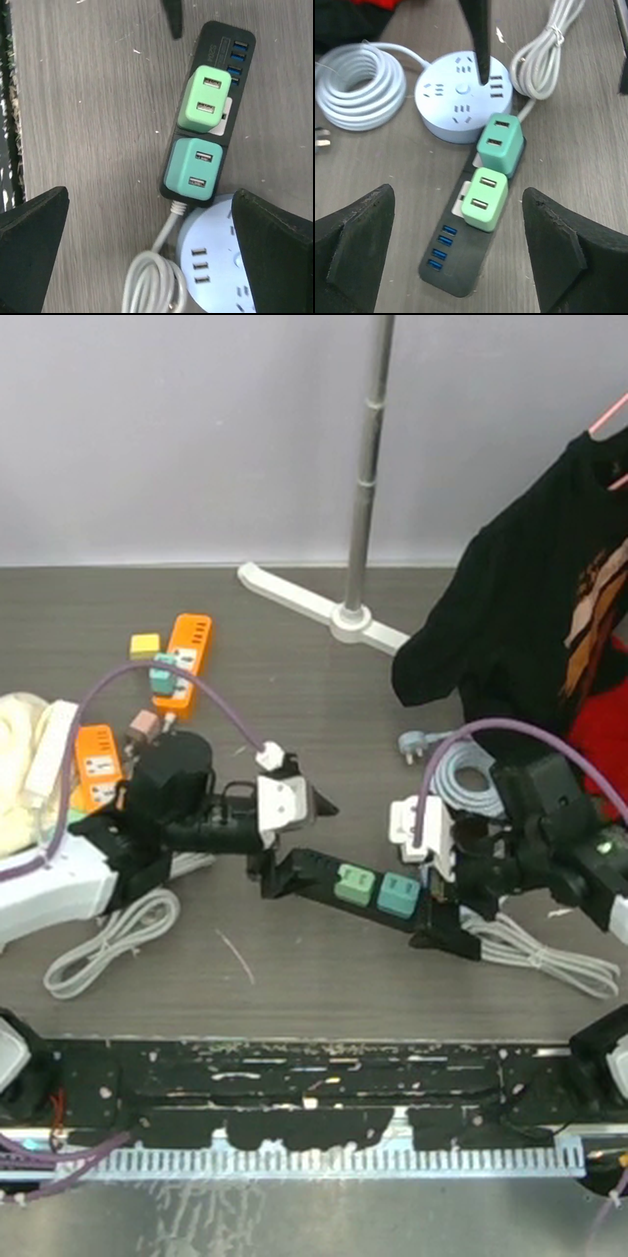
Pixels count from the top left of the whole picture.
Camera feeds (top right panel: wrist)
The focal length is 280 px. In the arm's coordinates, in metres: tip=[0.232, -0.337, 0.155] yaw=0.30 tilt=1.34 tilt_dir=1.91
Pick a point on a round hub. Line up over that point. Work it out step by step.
Round hub: pixel (462, 97)
Going straight down, the gripper lands at: (474, 223)
Gap right in the image ≈ -0.013 m
Gap up in the image ≈ 0.145 m
Image right, in the arm's axes = (cos(yaw), sin(yaw)) = (cos(0.30), sin(0.30)) = (0.955, 0.296)
Image up, in the arm's axes = (-sin(yaw), cos(yaw)) = (-0.296, 0.955)
Move = gap right × image right + gap up × image up = -0.013 × (0.955, 0.296) + 0.145 × (-0.296, 0.955) = (-0.055, 0.135) m
New position = tip + move = (0.232, -0.337) + (-0.055, 0.135) = (0.177, -0.202) m
Distance to move = √((-0.055)² + 0.135²) = 0.146 m
Lined up already (within 0.02 m)? 0.146 ≥ 0.02, so no
